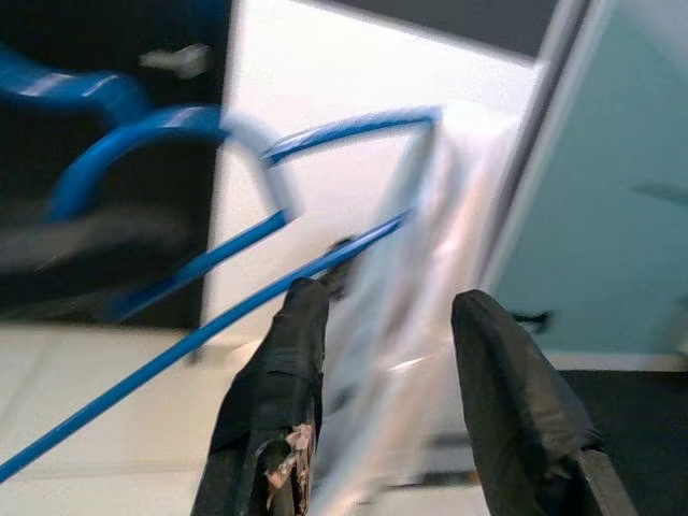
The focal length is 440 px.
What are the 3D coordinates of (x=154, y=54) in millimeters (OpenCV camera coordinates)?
(-422, -436, 956)

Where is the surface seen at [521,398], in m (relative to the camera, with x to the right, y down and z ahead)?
(0.027, 0.022, 0.066)

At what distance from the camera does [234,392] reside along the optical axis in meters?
0.071

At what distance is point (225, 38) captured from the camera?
37.00 inches

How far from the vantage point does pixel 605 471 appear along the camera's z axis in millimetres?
61

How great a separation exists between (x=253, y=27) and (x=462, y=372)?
3.312 ft

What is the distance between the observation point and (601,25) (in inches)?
42.54

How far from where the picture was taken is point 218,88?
965 mm

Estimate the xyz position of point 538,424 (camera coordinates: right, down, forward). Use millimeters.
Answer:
(28, 25, 63)

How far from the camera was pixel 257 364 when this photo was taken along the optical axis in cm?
7.3

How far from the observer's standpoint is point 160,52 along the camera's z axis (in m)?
0.958

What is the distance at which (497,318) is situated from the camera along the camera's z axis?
87mm

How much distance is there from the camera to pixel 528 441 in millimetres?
63
